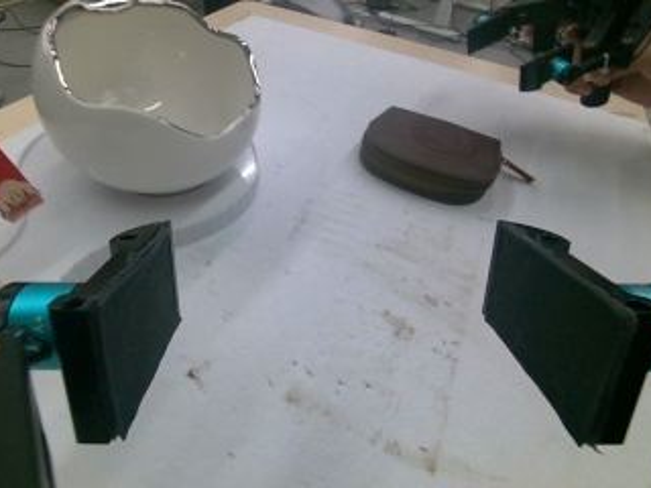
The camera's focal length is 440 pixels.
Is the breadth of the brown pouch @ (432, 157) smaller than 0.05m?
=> no
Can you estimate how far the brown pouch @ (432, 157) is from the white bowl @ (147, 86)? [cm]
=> 21.9cm
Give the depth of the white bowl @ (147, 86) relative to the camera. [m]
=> 0.316m
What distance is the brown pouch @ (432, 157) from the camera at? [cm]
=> 34.2cm
